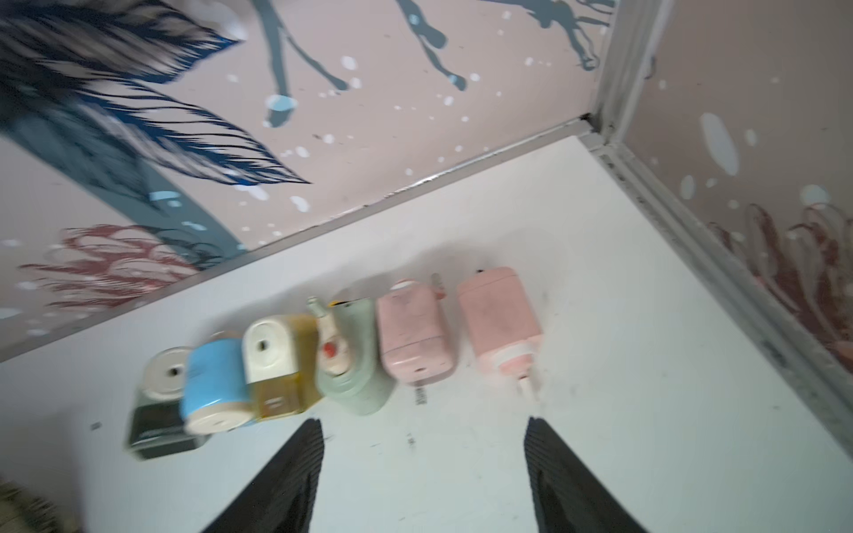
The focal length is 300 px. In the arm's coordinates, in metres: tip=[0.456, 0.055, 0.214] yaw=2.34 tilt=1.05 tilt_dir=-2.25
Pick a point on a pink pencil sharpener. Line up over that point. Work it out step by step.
Pink pencil sharpener: pixel (419, 359)
Going straight down, the gripper lands at: (475, 457)
Gap right in the image ≈ -0.034 m
Gap up in the image ≈ 0.060 m
Image right, in the arm's axes = (cos(yaw), sin(yaw)) = (cos(2.34), sin(2.34)) = (-0.696, 0.718)
Image up, in the arm's axes = (-sin(yaw), cos(yaw)) = (-0.718, -0.696)
Move = gap right × image right + gap up × image up = -0.034 × (-0.696, 0.718) + 0.060 × (-0.718, -0.696) = (-0.019, -0.066) m
New position = tip + move = (0.456, 0.055) + (-0.019, -0.066) = (0.437, -0.011) m
Distance to move = √((-0.019)² + (-0.066)²) = 0.069 m
Lined up to begin with (within 0.02 m)? 0.069 ≥ 0.02, so no
